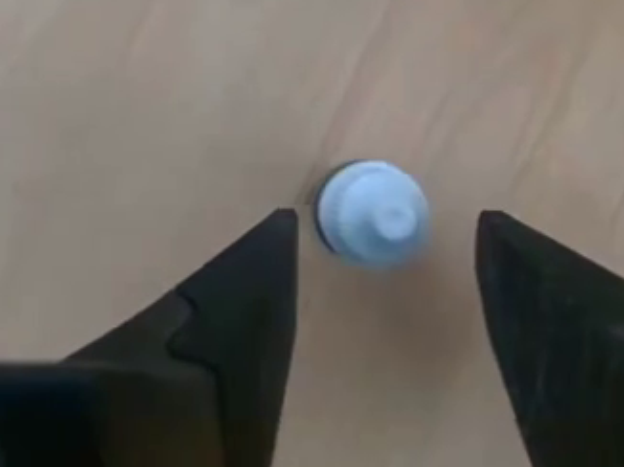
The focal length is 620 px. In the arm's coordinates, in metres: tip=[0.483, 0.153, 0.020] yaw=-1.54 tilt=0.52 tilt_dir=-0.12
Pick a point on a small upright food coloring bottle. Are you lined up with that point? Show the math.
Small upright food coloring bottle: pixel (374, 213)
Where the gripper would land: (384, 258)
Offset right in the picture ~ -0.002 m
Offset up in the picture ~ 0.008 m
Picture right, in the arm's axes = (cos(yaw), sin(yaw)) = (cos(-1.54), sin(-1.54)) = (0.031, -1.000)
Picture up, in the arm's axes = (-sin(yaw), cos(yaw)) = (1.000, 0.031)
Move = offset right * picture right + offset up * picture up = -0.002 * (0.031, -1.000) + 0.008 * (1.000, 0.031) = (0.008, 0.002) m
New position = tip + move = (0.483, 0.153) + (0.008, 0.002) = (0.491, 0.155) m
Length of the move = sqrt(0.008**2 + 0.002**2) = 0.008 m
Lined up (within 0.02 m)? 0.008 < 0.02, so yes
